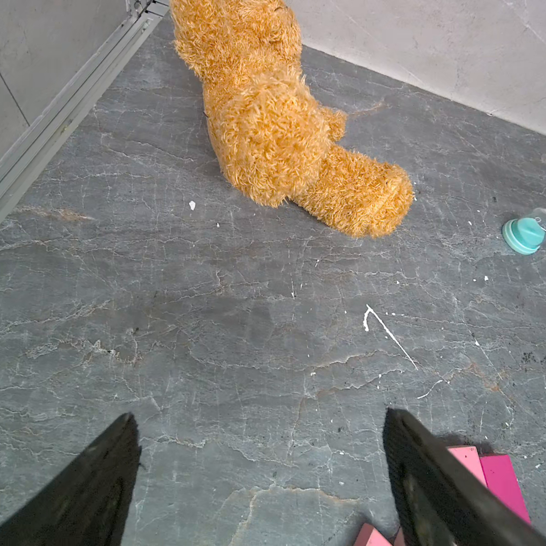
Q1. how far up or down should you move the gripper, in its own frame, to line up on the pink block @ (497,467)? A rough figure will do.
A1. Shift 6 inches down.

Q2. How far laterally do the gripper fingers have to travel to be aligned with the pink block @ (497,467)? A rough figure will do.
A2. Close to 7 inches right.

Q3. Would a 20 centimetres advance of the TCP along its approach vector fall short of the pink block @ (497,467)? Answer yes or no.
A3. No.

